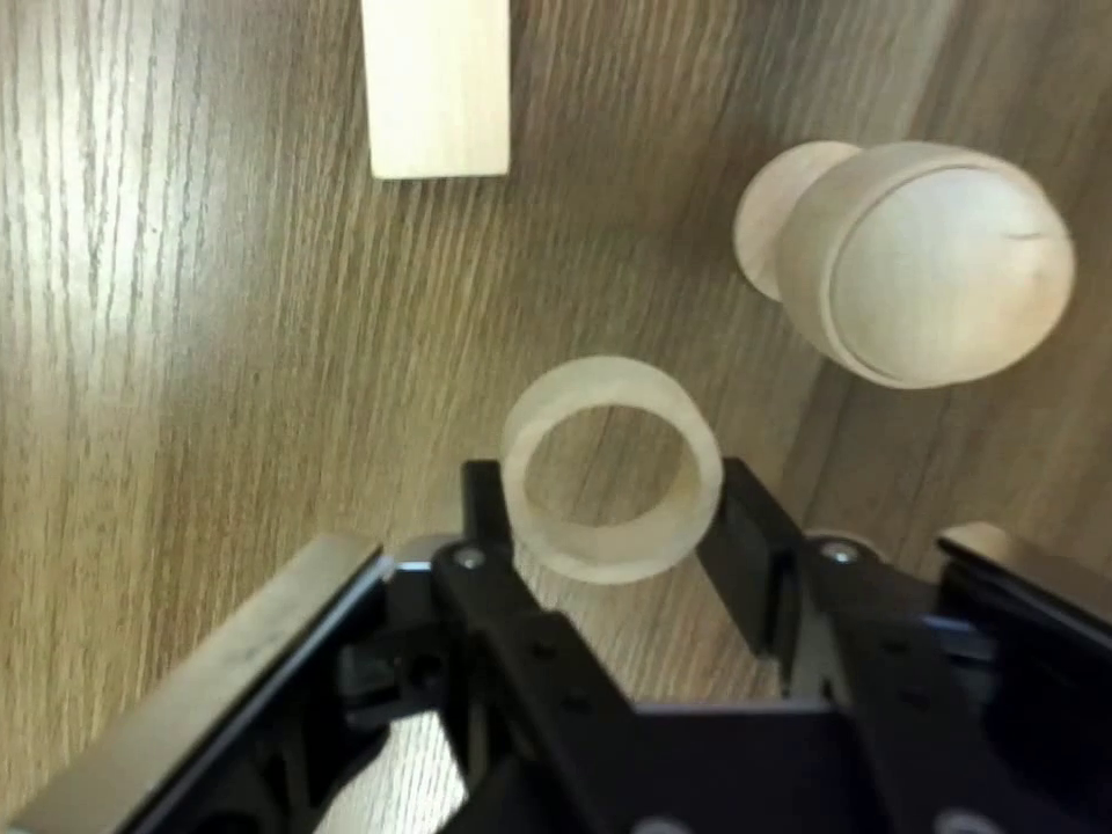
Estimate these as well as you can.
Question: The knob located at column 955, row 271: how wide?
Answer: 47 millimeters.

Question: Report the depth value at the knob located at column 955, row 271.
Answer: 147 millimeters.

